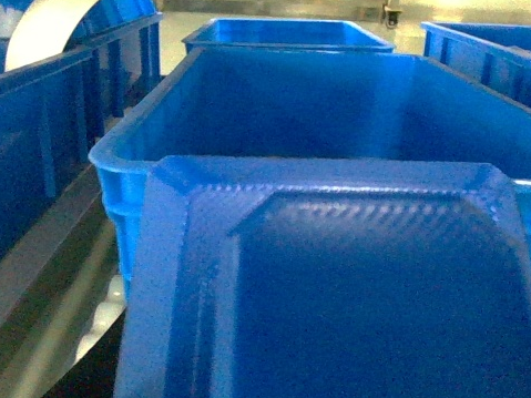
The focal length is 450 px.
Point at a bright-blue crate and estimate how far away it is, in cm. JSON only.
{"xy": [308, 34], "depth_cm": 103.0}
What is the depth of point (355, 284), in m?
0.08
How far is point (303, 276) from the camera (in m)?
0.08
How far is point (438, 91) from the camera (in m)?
0.53
